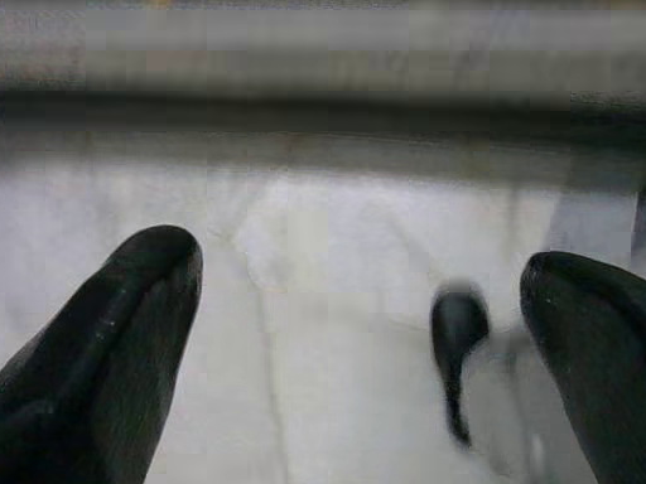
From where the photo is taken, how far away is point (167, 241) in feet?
0.302

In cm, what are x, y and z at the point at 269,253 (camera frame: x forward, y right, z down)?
(67.3, -7.0, 1.5)

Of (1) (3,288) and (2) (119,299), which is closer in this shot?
(2) (119,299)

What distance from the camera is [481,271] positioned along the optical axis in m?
0.630

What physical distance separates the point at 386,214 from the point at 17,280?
0.542 m

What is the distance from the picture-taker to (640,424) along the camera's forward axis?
69 millimetres

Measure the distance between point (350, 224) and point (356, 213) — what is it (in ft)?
0.054

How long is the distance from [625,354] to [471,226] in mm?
577

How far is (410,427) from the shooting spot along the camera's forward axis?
63.2 cm

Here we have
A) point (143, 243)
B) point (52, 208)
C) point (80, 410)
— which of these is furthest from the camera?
point (52, 208)

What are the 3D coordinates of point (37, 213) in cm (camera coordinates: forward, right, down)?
(74.4, -41.5, -4.2)

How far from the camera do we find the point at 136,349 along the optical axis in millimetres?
72

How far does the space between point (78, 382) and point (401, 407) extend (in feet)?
2.031

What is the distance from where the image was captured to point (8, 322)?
744mm

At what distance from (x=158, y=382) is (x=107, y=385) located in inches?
0.73

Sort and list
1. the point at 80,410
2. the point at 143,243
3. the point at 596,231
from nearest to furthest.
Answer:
1. the point at 80,410
2. the point at 143,243
3. the point at 596,231

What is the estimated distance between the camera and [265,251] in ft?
2.210

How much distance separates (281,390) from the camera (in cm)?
66.6

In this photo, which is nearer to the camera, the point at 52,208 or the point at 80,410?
the point at 80,410

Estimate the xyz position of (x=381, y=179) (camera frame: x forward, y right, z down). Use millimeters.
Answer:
(644, 74, -79)

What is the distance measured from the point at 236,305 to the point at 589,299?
624mm

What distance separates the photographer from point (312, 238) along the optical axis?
66.2cm
